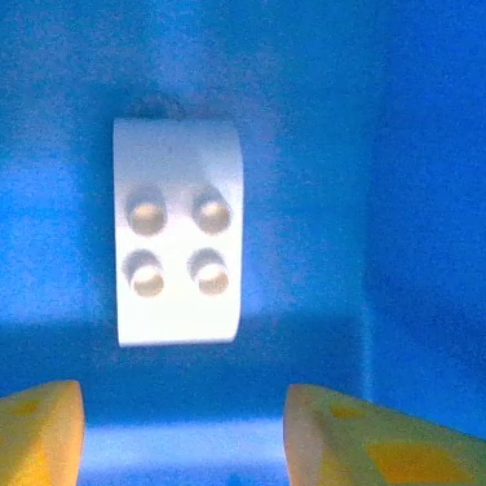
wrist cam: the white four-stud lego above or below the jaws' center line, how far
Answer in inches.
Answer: 0.6 inches up
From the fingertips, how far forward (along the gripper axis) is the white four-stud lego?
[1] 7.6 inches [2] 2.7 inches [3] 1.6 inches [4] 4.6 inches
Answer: 3
